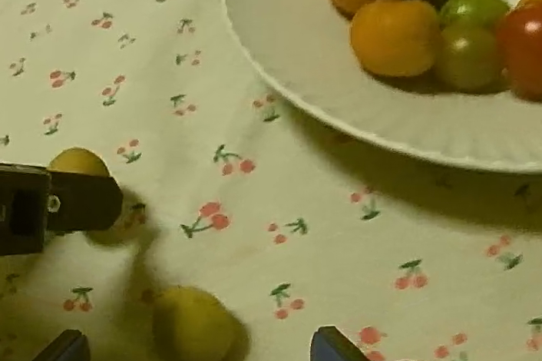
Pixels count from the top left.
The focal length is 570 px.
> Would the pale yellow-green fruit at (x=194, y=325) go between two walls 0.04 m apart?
Yes.
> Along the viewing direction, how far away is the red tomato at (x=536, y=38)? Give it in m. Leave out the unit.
0.182
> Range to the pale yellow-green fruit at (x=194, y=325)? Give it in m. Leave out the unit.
0.171
